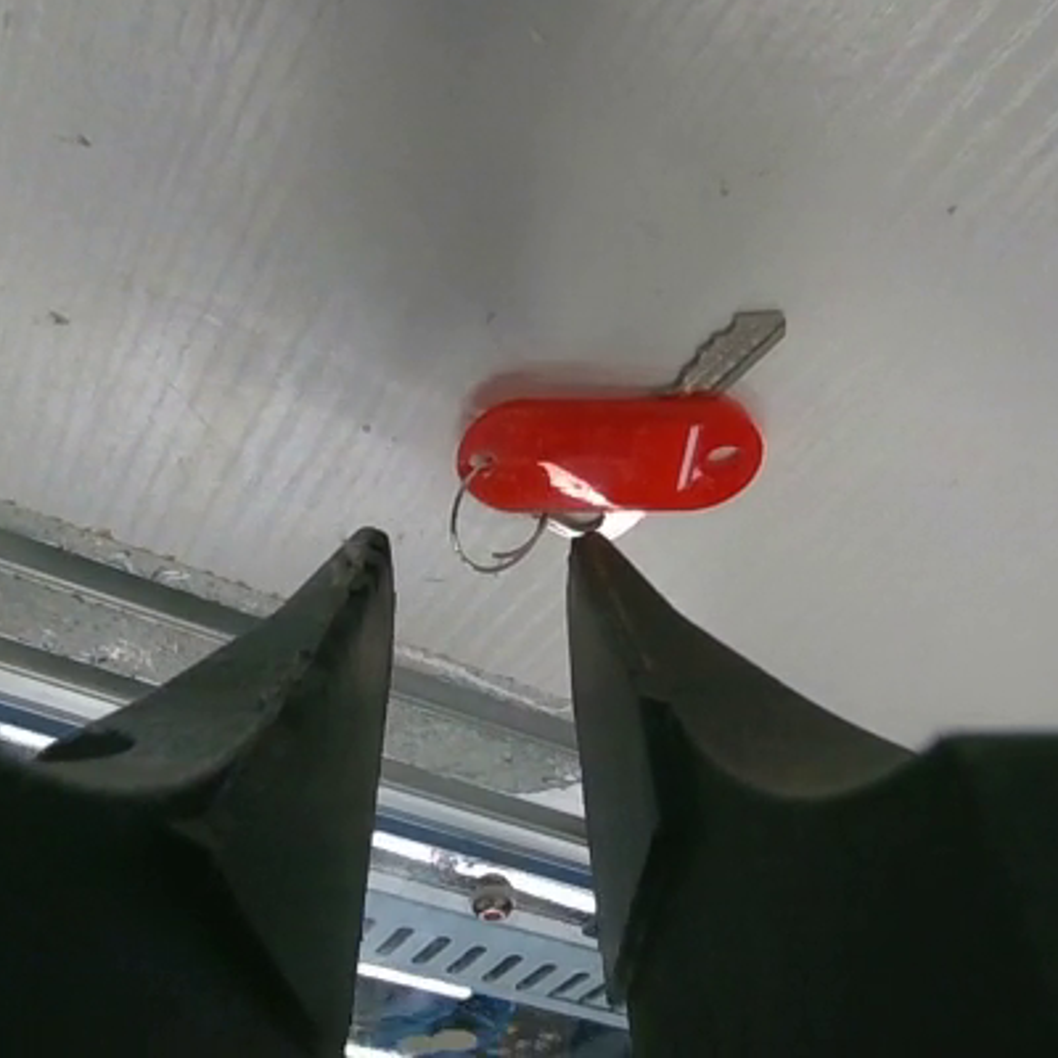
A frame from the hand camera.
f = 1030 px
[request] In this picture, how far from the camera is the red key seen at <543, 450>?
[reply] 16 cm
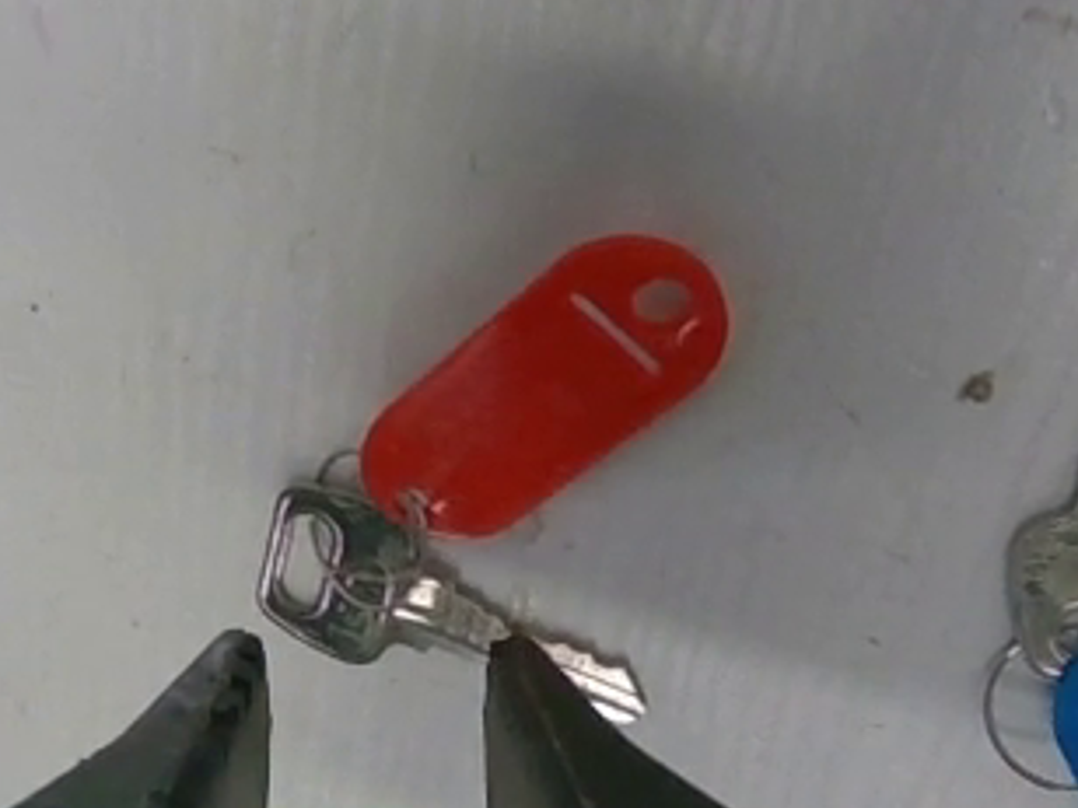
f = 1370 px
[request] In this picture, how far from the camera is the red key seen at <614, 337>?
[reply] 15 cm
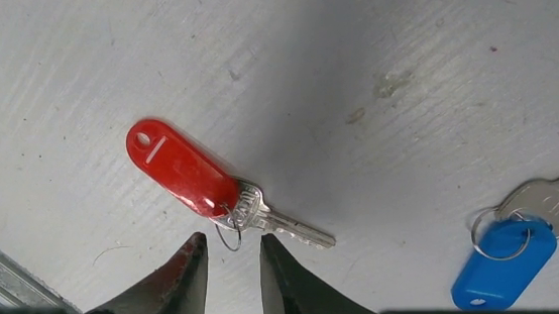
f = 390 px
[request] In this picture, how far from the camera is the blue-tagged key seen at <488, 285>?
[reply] 15 cm
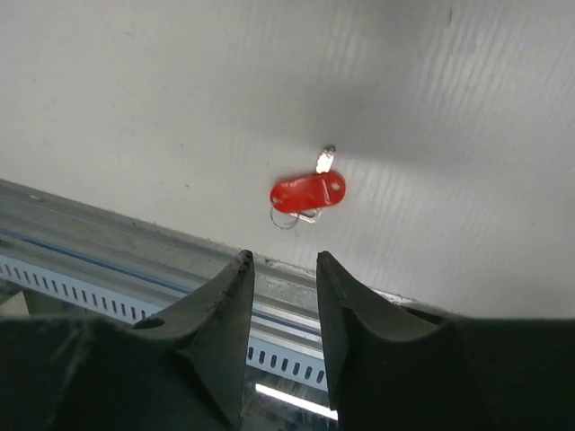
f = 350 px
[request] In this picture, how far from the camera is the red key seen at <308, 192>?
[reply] 22 cm
